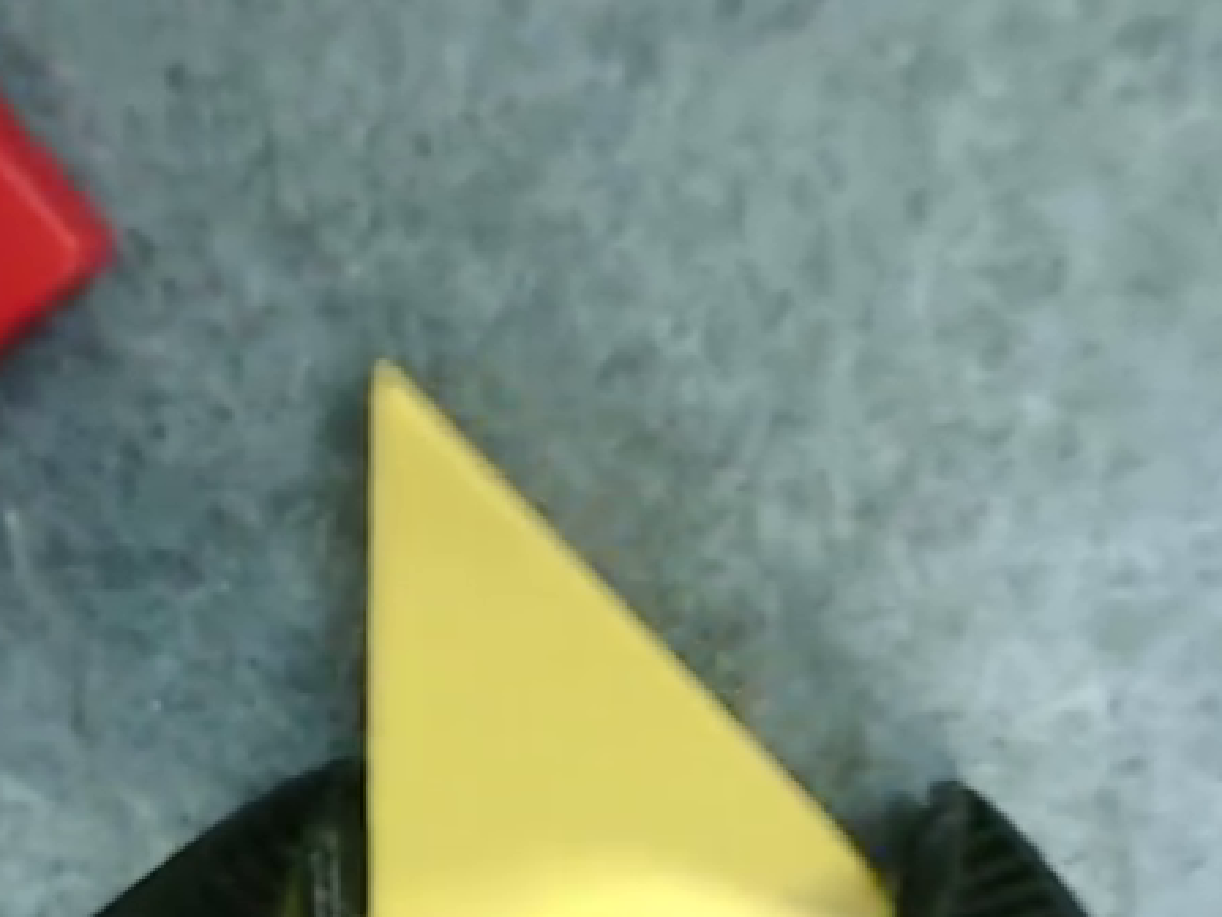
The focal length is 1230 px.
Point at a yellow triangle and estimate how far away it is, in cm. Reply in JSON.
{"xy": [612, 896], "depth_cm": 10.9}
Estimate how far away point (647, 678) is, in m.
0.103
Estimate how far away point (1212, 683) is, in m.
0.113
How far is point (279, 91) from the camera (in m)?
0.097
